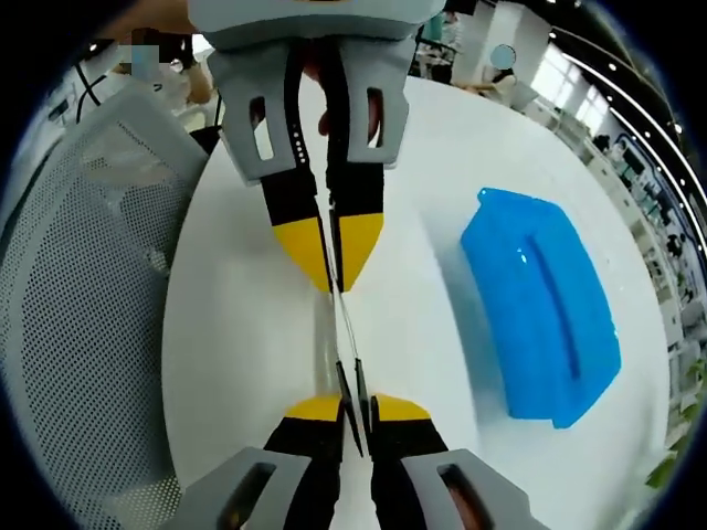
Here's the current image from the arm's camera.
Say which is nearer to the lens: the surface at (348,226) or the surface at (261,340).
1: the surface at (261,340)
2: the surface at (348,226)
Answer: 2
what is distance of the surface at (379,260) to the camera
1: 0.16 metres
2: 0.35 metres
Answer: 1
0.11 metres — is the surface at (277,459) closer than that to the camera?
1: No
2: Yes
Answer: 2
Checking: how far is the surface at (452,112) from my camera right now?
1: 0.20 metres
2: 0.34 metres
Answer: 2
Could you estimate how far the surface at (308,320) is from the camera?
1: 0.27 metres
2: 0.14 metres
Answer: 2
What is the distance between the surface at (379,260) and the surface at (348,226), measured point to point?
1: 0.06 metres
2: 0.04 metres
3: 0.01 metres
4: 0.02 metres
Answer: 1
Please compute the straight-line distance between the surface at (308,320) and the surface at (452,112).
1: 1.08 metres
2: 0.71 metres
3: 1.64 metres
4: 0.47 metres
Answer: 4
